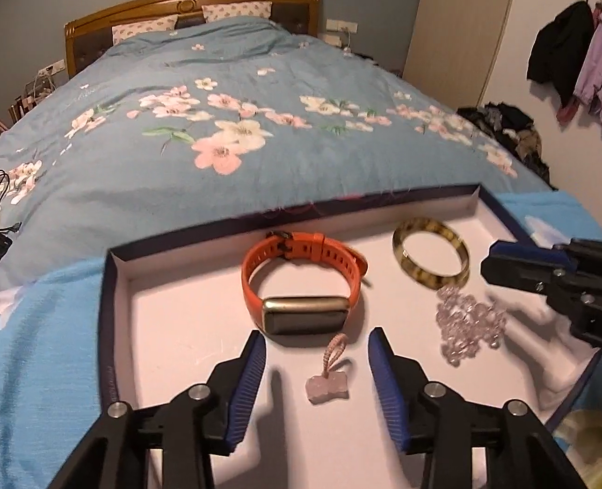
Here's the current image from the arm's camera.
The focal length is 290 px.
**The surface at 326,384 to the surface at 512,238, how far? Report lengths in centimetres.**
Close to 20.1 cm.

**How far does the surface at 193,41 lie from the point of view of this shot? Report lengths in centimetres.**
Roughly 120.9 cm.

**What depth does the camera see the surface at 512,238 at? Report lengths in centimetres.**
It's 20.1 cm away.

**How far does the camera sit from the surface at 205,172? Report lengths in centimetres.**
Looks like 34.5 cm.

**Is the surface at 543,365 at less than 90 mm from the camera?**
No

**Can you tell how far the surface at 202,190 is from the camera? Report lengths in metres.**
Estimated at 0.333 m.

